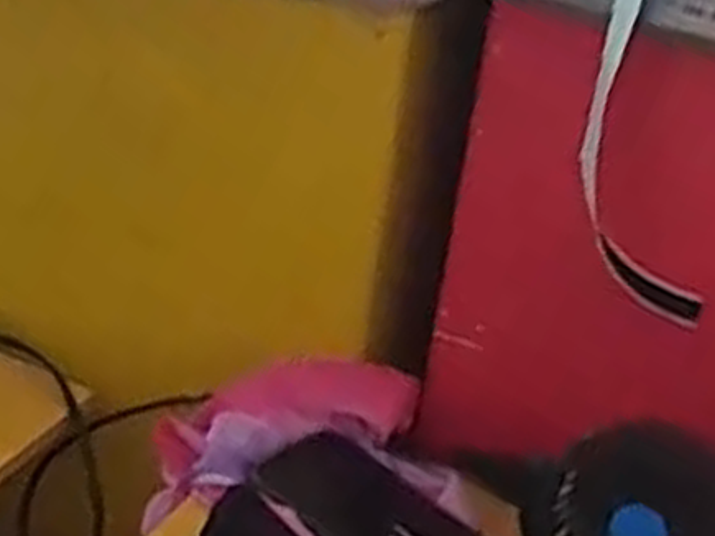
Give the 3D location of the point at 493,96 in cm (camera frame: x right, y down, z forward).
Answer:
(8.0, -10.2, 74.7)

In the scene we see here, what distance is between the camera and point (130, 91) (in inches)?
54.27

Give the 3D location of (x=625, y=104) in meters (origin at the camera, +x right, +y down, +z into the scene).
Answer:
(0.141, -0.087, 0.672)

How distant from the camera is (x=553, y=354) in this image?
0.81 meters

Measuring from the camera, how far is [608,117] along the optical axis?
67.6 centimetres

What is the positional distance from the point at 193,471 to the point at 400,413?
147 millimetres

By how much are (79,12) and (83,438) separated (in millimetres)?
543

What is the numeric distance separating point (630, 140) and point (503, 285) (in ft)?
0.51

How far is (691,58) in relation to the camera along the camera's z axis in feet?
2.17

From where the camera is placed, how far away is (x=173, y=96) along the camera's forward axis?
1410mm

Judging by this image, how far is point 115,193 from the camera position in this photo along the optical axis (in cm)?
140.5

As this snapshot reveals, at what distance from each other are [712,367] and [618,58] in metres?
0.20

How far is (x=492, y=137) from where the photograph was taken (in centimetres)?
76.2

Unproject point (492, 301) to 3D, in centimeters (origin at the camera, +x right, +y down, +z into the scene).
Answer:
(8.6, 2.2, 81.3)

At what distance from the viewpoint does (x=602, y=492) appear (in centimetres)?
68.1

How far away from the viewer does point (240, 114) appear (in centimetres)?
147.2
